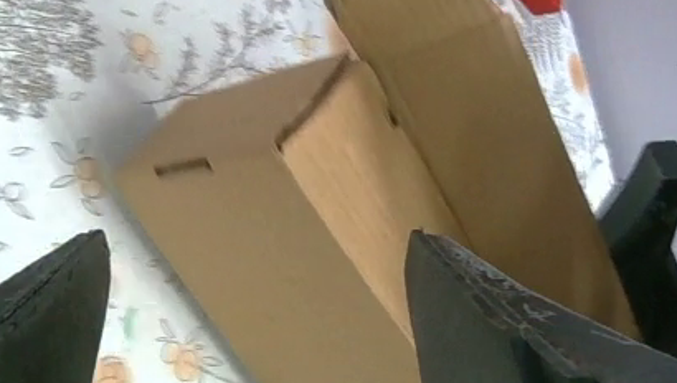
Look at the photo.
The surface at [268, 118] lies at a distance from the surface at [251, 235] of about 4.2 centimetres.
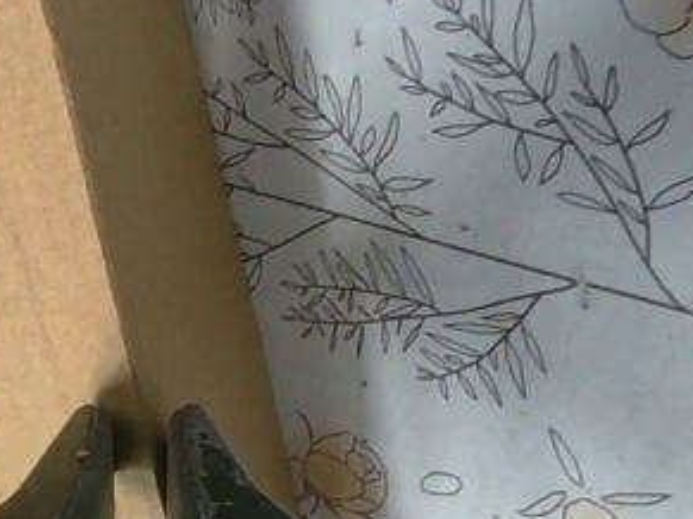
The surface at [391, 251] lies at a distance from the surface at [208, 370] of about 3.4 centimetres.
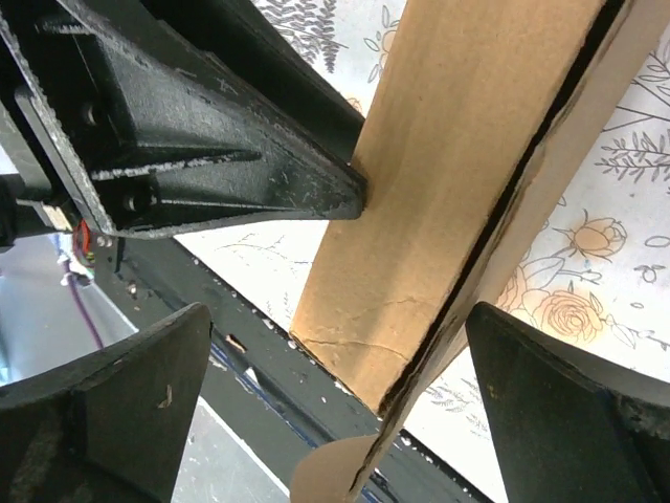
The surface at [129, 47] lies at a distance from the surface at [306, 236] of about 18.8 centimetres.
